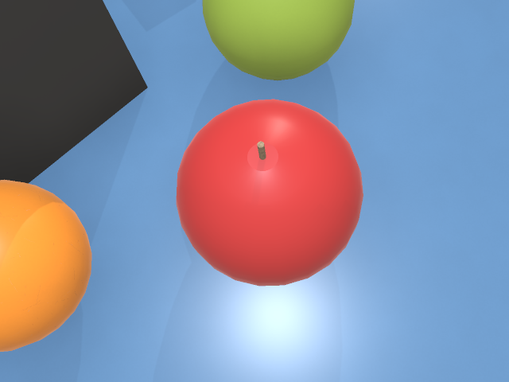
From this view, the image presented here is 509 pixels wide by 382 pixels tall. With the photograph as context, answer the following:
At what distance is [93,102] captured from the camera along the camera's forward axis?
10.43 inches

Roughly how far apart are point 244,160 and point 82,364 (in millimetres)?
132

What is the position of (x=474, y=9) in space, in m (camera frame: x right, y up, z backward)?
(0.127, 0.104, -0.288)

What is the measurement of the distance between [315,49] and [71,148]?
0.144 m

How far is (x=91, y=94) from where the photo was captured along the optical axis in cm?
25.9

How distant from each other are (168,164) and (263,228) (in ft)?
0.344

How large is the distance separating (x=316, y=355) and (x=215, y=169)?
0.335 feet

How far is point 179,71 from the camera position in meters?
0.291

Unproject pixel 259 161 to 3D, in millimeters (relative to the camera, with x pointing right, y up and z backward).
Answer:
(2, 11, -184)

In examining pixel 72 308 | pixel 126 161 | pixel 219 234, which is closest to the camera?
pixel 219 234

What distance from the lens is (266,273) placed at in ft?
0.638

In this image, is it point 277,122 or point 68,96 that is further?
point 68,96

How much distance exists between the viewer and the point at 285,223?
0.182 m

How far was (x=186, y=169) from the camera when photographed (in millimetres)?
199

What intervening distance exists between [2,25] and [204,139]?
0.091 m

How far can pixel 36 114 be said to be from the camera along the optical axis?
24.2 cm

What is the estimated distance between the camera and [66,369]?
0.774ft

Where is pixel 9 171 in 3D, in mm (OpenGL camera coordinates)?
(-126, 10, -256)

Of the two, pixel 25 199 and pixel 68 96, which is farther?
pixel 68 96

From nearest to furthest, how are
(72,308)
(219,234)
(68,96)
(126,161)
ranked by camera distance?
1. (219,234)
2. (72,308)
3. (68,96)
4. (126,161)

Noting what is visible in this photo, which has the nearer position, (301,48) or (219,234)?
(219,234)

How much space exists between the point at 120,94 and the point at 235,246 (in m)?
0.133

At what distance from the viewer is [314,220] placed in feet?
0.604
